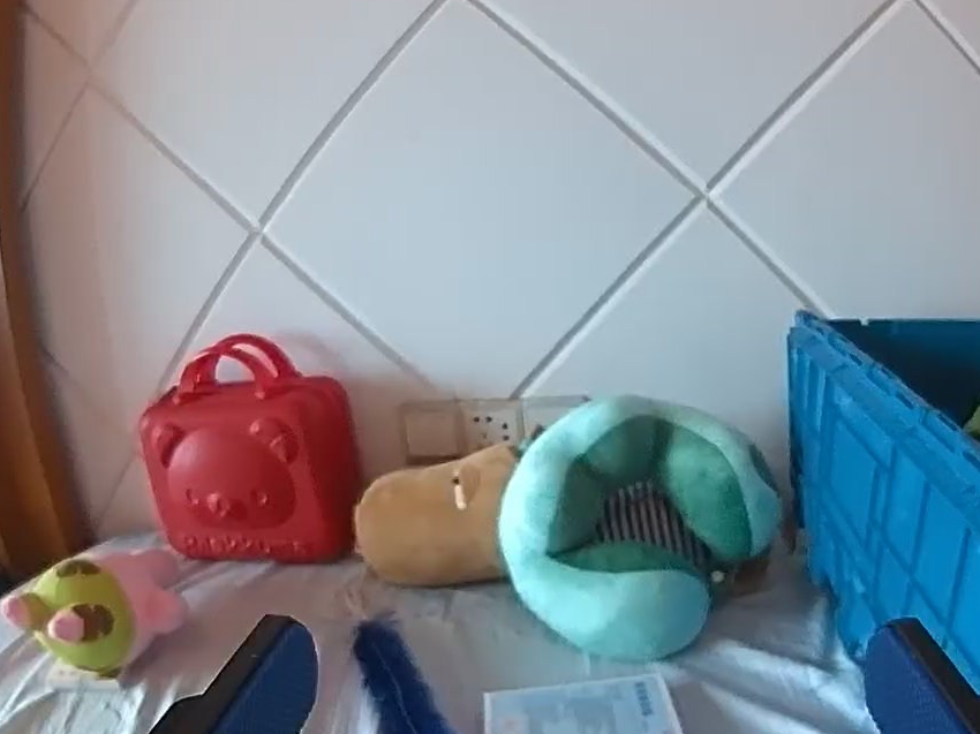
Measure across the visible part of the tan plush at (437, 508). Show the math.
Real size: about 14.4 cm
Opposite edges: (433, 464), (445, 586)
Size in pixels = sqrt((445 - 433)^2 + (586 - 464)^2) = 123 px
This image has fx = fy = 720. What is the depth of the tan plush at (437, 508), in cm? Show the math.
Distance = focal length * real size / size in pixels = 720 * 14.4 / 123 = 84.3 cm
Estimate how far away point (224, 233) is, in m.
0.884
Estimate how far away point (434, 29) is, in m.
0.804
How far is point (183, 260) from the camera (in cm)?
89.4
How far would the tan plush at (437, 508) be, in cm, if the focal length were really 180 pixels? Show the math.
Distance = focal length * real size / size in pixels = 180 * 14.4 / 123 = 21.1 cm
